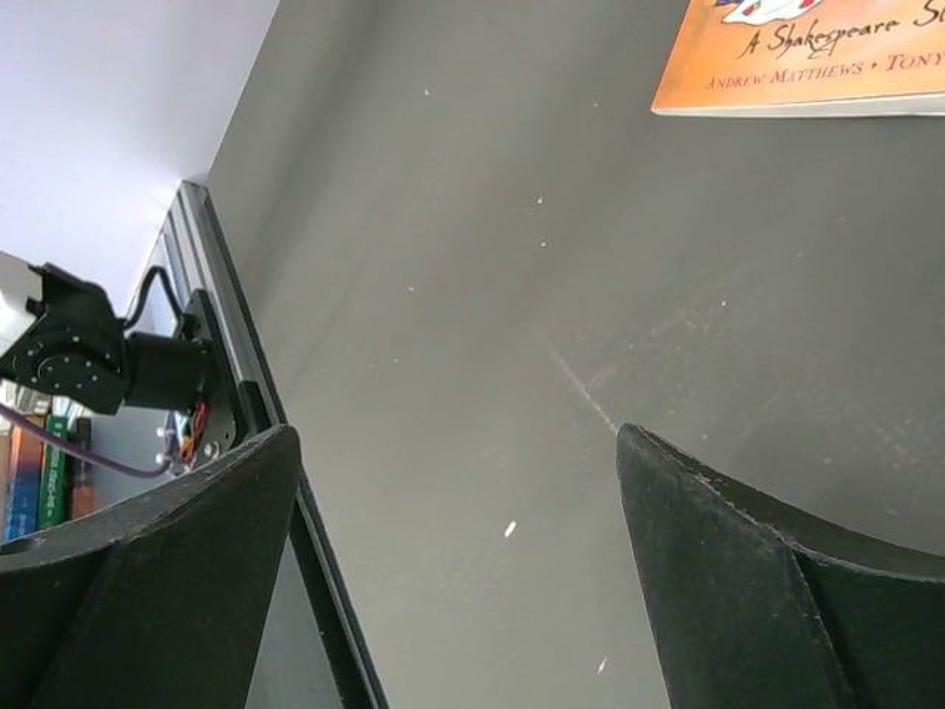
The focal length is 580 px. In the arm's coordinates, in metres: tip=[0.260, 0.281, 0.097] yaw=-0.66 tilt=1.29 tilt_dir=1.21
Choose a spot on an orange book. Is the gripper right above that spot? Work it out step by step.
Orange book: at (749, 58)
Where the gripper would land: (628, 464)
Gap right in the picture ≈ 0.064 m
Gap up in the picture ≈ 0.128 m
Picture right, in the arm's axes = (cos(yaw), sin(yaw)) = (cos(-0.66), sin(-0.66)) = (0.790, -0.613)
Picture up, in the arm's axes = (-sin(yaw), cos(yaw)) = (0.613, 0.790)
Move = gap right × picture right + gap up × picture up = 0.064 × (0.790, -0.613) + 0.128 × (0.613, 0.790) = (0.129, 0.062) m
Target = tip + move = (0.260, 0.281) + (0.129, 0.062) = (0.389, 0.343) m
Length of the move = √(0.129² + 0.062²) = 0.143 m
Lined up (within 0.02 m)? 0.143 ≥ 0.02, so no
